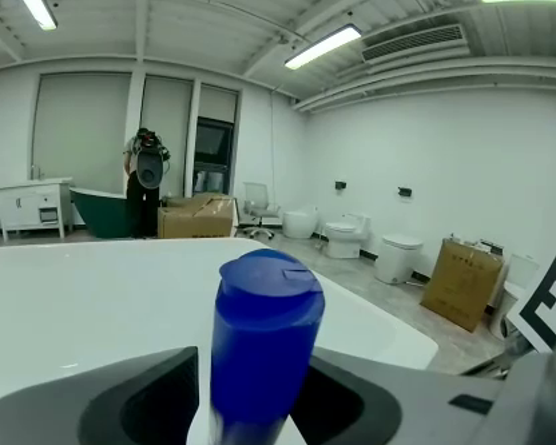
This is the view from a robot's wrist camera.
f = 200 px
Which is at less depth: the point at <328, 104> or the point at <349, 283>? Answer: point at <349, 283>
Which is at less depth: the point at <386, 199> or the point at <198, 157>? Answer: point at <386, 199>
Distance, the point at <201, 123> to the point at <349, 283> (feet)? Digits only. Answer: 11.4
